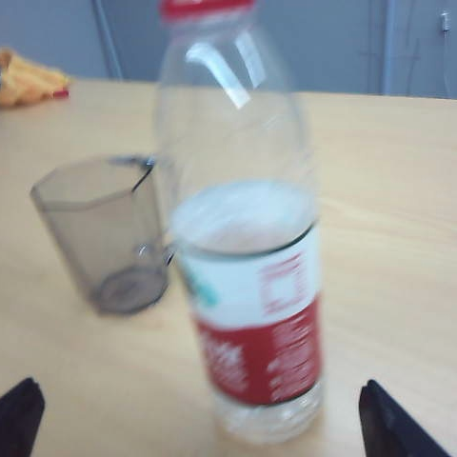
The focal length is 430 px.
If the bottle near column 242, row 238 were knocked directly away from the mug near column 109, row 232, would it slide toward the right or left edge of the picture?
right

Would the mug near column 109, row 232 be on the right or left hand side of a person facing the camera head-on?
right

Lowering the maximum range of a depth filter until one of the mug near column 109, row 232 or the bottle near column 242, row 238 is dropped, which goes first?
the mug

